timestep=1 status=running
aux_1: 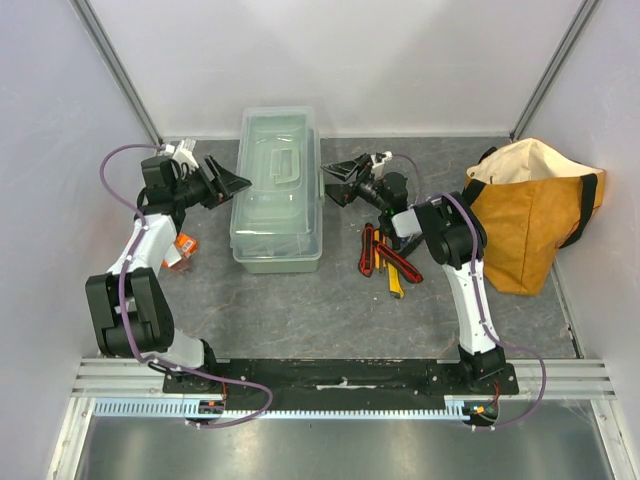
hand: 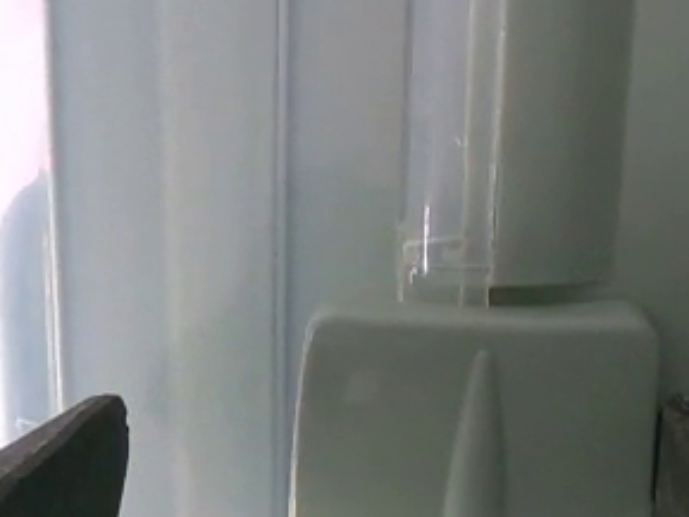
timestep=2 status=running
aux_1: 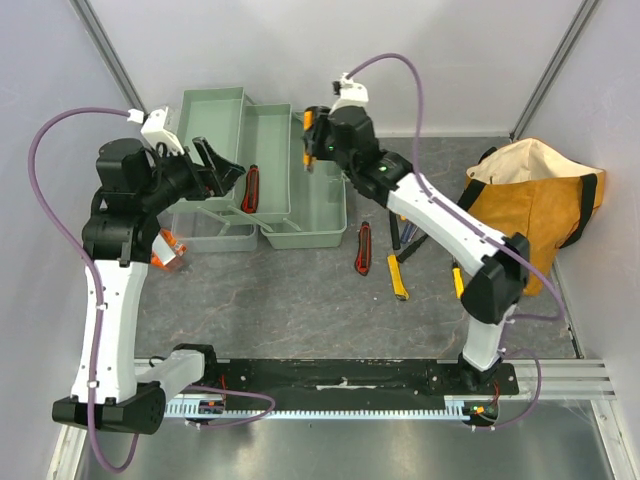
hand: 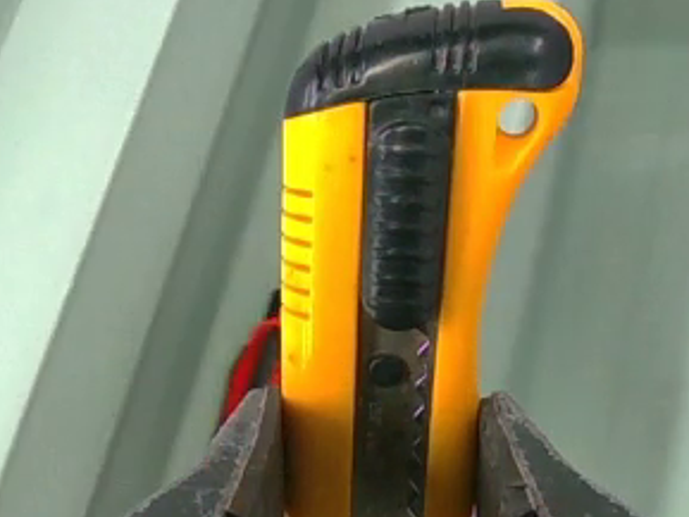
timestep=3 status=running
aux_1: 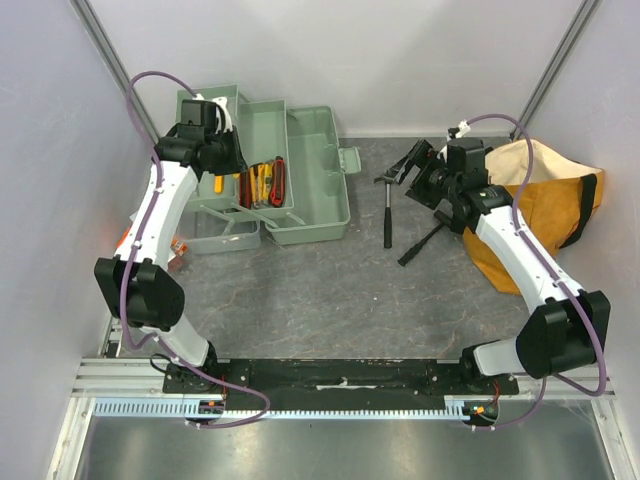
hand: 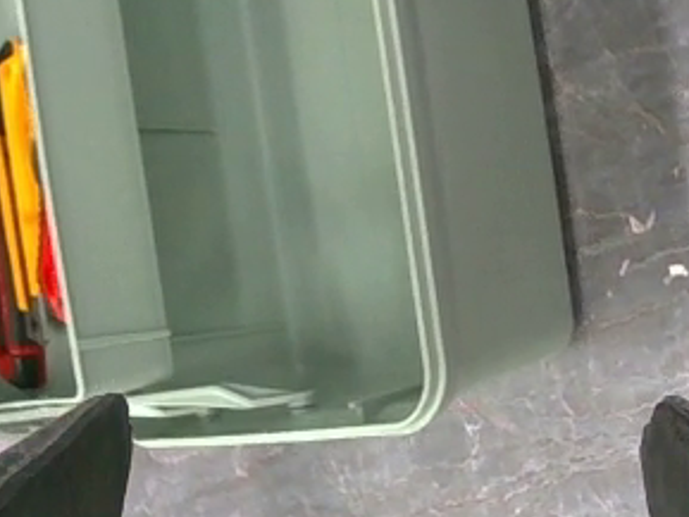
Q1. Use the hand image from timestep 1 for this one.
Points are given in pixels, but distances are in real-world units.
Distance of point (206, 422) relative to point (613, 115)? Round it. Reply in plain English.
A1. Taking depth into account, point (613, 115) and point (206, 422) are 4 inches apart.

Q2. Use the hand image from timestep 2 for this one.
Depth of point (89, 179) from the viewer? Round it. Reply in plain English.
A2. The estimated depth of point (89, 179) from the camera is 16 inches.

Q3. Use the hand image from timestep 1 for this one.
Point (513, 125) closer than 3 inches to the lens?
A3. no

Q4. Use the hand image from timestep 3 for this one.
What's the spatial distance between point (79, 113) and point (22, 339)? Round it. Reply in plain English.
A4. Measured in 3D, the distance from point (79, 113) to point (22, 339) is 5 inches.

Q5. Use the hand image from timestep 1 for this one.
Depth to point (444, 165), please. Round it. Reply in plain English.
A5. The distance between the lens and point (444, 165) is 6 inches.

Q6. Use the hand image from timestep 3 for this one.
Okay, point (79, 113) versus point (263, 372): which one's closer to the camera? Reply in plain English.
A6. The nearer to the camera, of point (79, 113) and point (263, 372), is point (79, 113).

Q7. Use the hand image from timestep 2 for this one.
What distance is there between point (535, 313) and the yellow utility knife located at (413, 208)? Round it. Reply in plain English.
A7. A straight line from point (535, 313) to the yellow utility knife located at (413, 208) would be 15 inches long.

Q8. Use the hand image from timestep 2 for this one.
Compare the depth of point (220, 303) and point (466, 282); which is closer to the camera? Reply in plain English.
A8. Checking point (220, 303) against point (466, 282), the one with less depth is point (466, 282).

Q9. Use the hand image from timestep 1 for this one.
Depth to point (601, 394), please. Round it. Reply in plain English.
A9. The distance from the camera to point (601, 394) is 5 inches.

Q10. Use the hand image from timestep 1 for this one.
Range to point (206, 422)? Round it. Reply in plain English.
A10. The distance from the camera to point (206, 422) is 7 inches.

